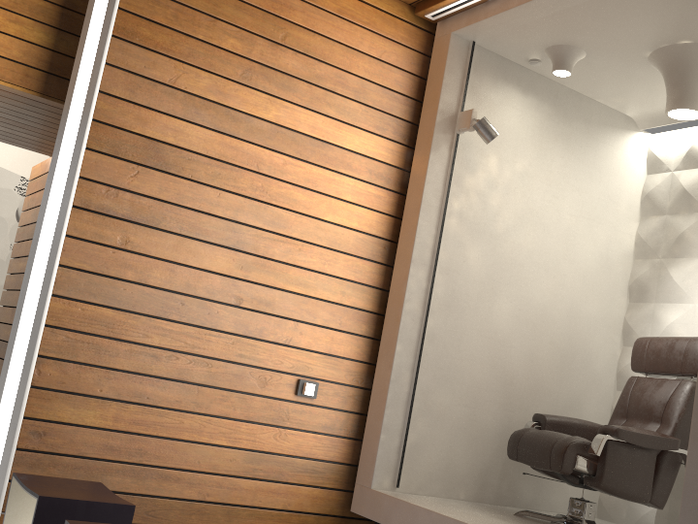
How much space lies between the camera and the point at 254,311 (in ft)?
13.9

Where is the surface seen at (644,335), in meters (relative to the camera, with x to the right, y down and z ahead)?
(1.77, 0.44, 5.26)

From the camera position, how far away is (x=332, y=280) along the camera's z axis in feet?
14.6

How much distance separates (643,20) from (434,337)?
1.86 meters

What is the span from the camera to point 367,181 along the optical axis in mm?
4604

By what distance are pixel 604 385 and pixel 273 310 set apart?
223 centimetres

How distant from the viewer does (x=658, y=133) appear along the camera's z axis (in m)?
5.53

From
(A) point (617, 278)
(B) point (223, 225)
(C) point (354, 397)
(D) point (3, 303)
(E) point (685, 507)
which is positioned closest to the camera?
(E) point (685, 507)

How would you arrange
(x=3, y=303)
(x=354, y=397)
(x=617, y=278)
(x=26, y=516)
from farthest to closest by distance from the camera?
(x=3, y=303) → (x=617, y=278) → (x=354, y=397) → (x=26, y=516)

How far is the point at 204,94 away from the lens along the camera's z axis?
4087mm

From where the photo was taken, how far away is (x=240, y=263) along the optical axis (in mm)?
4170

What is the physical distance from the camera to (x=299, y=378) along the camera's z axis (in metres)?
4.33

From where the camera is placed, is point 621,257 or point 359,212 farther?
point 621,257

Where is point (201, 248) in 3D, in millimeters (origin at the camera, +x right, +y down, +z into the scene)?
(-704, -62, 4056)

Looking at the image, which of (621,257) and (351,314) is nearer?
(351,314)

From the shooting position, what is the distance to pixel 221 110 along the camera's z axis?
163 inches

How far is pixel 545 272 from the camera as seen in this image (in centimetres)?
503

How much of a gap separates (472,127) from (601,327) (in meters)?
1.56

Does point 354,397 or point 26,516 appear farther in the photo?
point 354,397

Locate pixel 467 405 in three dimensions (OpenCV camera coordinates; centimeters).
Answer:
(64, 77, 469)

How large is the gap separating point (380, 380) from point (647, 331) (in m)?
1.80

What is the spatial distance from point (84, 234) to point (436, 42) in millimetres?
2240

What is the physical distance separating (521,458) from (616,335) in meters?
1.31
